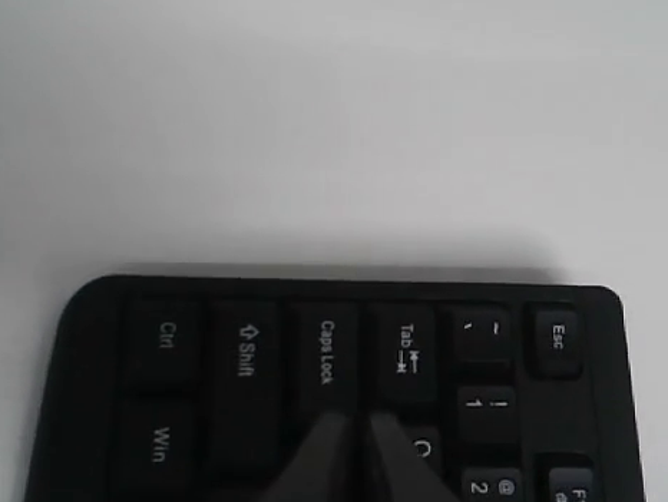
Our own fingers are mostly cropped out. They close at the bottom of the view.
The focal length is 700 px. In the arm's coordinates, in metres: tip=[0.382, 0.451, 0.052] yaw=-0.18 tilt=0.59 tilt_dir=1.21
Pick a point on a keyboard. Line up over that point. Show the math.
Keyboard: at (187, 385)
Going straight down, the gripper lands at: (319, 489)
Gap right in the image ≈ -0.033 m
Gap up in the image ≈ 0.023 m
Image right, in the arm's axes = (cos(yaw), sin(yaw)) = (cos(-0.18), sin(-0.18)) = (0.984, -0.179)
Image up, in the arm's axes = (-sin(yaw), cos(yaw)) = (0.179, 0.984)
Move = gap right × image right + gap up × image up = -0.033 × (0.984, -0.179) + 0.023 × (0.179, 0.984) = (-0.028, 0.029) m
Target = tip + move = (0.382, 0.451) + (-0.028, 0.029) = (0.354, 0.480) m
Length of the move = √((-0.028)² + 0.029²) = 0.040 m
Lined up to begin with (within 0.02 m)? 0.040 ≥ 0.02, so no
